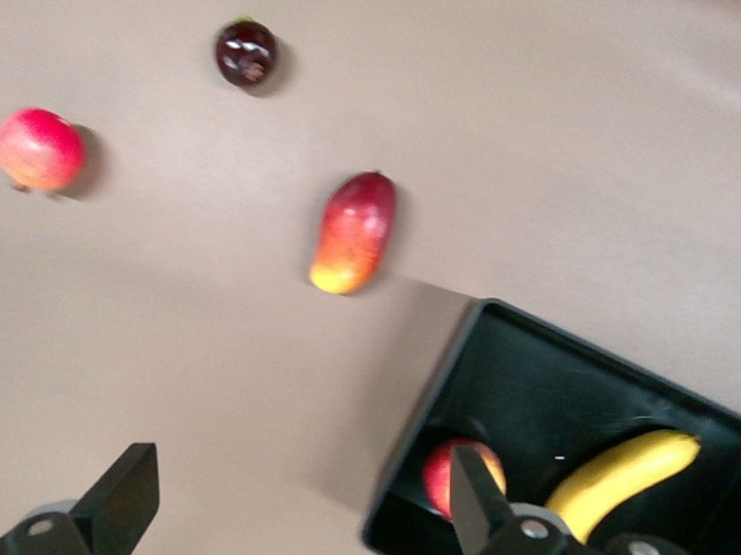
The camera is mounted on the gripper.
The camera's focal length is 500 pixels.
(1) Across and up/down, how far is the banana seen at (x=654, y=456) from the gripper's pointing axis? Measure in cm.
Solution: right 30.0 cm / down 12.0 cm
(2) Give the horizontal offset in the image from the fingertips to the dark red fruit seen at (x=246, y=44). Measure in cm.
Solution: left 7.2 cm
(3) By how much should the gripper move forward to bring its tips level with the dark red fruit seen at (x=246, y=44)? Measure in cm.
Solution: 31.7 cm
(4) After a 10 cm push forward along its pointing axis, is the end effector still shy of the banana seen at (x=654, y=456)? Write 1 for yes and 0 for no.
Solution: 1
